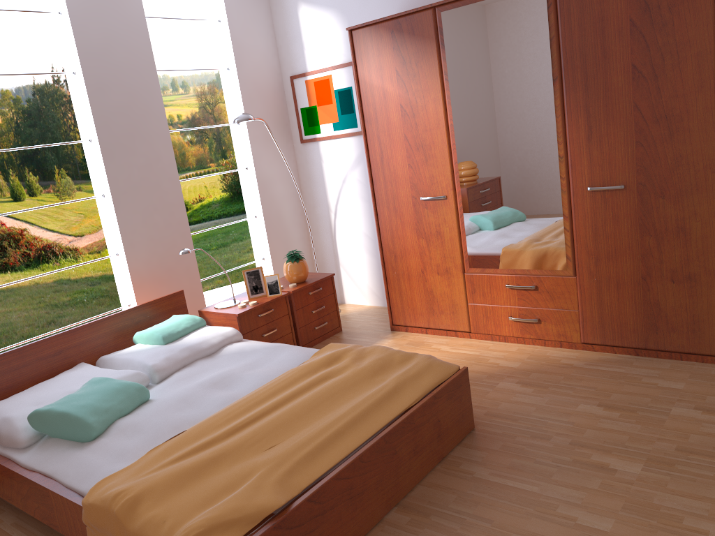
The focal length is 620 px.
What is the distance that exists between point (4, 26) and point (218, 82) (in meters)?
1.91

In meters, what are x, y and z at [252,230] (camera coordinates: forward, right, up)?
(4.86, -0.83, 0.29)

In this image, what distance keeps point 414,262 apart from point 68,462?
7.65 ft

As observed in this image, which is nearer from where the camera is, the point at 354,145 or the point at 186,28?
the point at 354,145

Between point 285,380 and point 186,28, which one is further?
point 186,28

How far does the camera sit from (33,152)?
5.37 meters

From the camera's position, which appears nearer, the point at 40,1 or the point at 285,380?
the point at 285,380

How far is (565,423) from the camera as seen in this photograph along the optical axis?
107 inches

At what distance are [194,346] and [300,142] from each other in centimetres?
218

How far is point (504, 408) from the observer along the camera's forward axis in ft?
9.60

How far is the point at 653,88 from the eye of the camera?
2.90 meters

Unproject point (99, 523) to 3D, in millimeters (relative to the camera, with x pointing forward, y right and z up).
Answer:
(2022, -843, -833)

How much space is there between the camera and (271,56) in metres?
4.77

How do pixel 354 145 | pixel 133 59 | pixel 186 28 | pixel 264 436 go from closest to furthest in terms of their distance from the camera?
pixel 264 436 < pixel 133 59 < pixel 354 145 < pixel 186 28

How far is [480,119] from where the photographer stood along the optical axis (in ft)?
11.4

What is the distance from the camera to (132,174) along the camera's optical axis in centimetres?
387

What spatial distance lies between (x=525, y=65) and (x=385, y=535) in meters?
2.39

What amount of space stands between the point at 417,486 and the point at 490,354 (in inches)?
52.9

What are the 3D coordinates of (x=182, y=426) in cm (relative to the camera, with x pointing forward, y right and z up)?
(254, -72, -65)

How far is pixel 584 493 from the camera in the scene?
2.22 meters

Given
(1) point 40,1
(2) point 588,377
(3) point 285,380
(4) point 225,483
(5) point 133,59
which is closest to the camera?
(4) point 225,483

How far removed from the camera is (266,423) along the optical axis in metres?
2.37

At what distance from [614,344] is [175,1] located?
5.10 m
